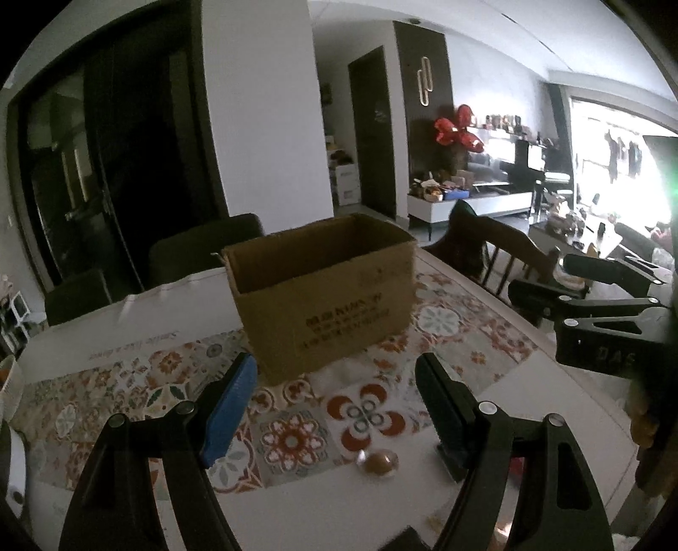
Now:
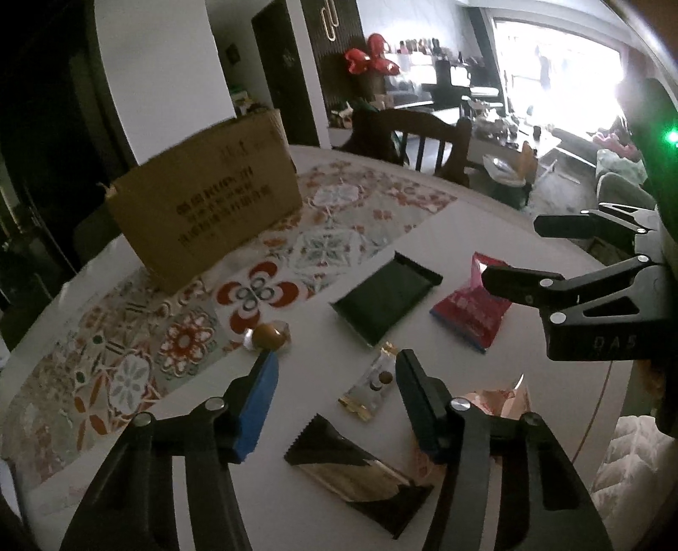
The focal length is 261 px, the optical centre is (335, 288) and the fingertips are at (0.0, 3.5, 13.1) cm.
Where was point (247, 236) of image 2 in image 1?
[356, 348]
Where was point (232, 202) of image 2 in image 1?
[355, 321]
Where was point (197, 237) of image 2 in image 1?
[315, 345]
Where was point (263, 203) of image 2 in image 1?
[379, 322]
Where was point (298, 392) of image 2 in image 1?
[397, 510]
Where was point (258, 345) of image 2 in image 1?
[369, 469]
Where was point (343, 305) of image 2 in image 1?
[443, 450]
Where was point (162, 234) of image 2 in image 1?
[286, 339]
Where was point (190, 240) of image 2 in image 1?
[309, 347]
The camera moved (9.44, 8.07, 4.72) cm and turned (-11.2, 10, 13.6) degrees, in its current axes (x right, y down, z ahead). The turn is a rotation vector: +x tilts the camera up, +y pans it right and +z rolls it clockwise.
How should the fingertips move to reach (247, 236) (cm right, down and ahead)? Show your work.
Match in image 1: (356, 348)
Lens distortion: too large to triangulate
Estimated depth ≈ 32.5 cm
Right of the camera ≈ -11.7 cm
Down from the camera ≈ -6.8 cm
Offset = (right, down, depth) - fingertips = (-11.7, -6.8, 32.5) - (0.0, 3.5, 13.1) = (-11.7, -10.3, 19.4) cm
Between the fingers? no
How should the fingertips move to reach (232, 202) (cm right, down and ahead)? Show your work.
Match in image 1: (355, 321)
Lens distortion: too large to triangulate
Estimated depth ≈ 28.5 cm
Right of the camera ≈ -12.5 cm
Down from the camera ≈ -10.3 cm
Offset = (right, down, depth) - fingertips = (-12.5, -10.3, 28.5) - (0.0, 3.5, 13.1) = (-12.5, -13.8, 15.4) cm
Between the fingers? no
